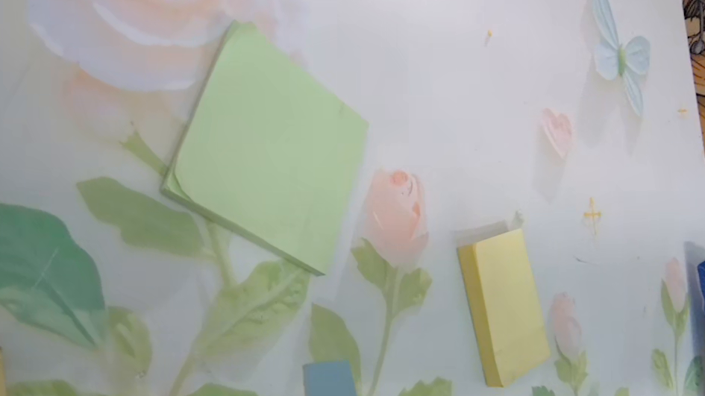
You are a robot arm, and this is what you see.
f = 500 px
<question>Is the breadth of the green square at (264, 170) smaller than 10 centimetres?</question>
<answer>yes</answer>
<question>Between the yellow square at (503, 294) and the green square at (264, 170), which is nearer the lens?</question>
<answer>the green square</answer>
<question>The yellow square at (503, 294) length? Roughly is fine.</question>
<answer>8 centimetres</answer>
